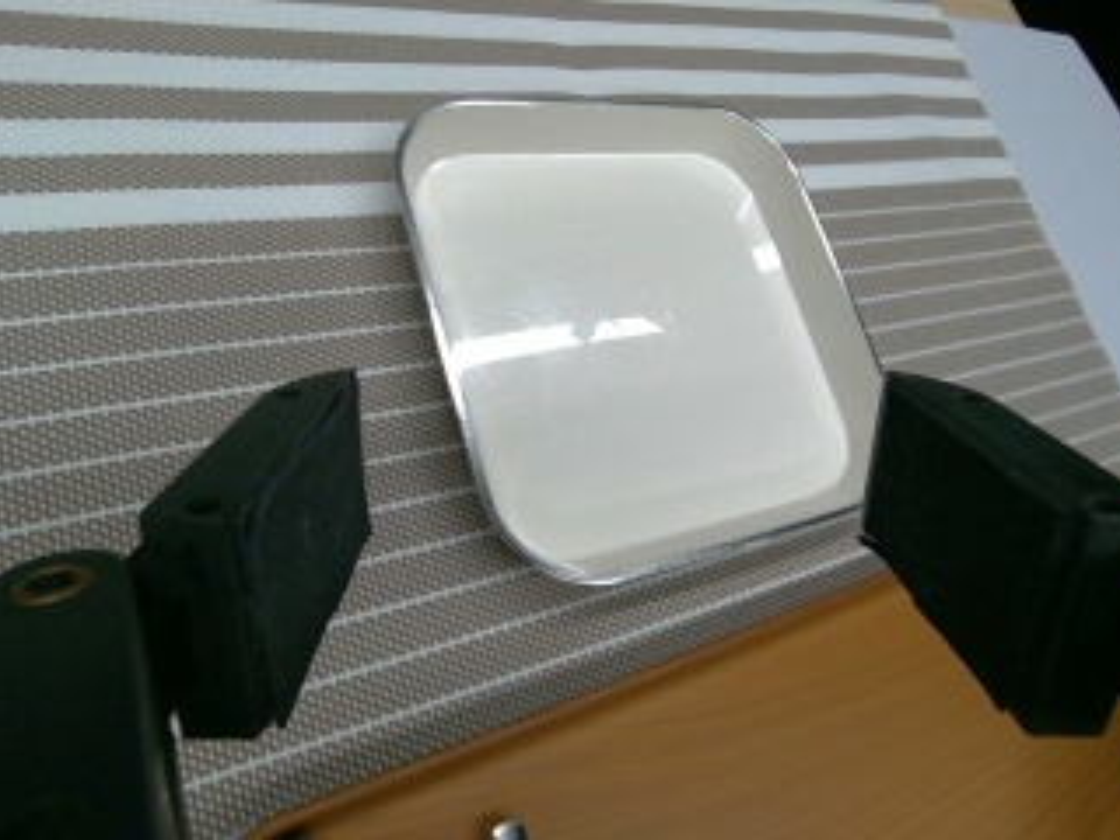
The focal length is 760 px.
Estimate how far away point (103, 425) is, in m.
0.180
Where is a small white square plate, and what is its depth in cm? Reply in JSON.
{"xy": [659, 362], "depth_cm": 24.6}
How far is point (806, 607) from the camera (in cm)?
22.9
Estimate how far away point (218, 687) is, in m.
0.075
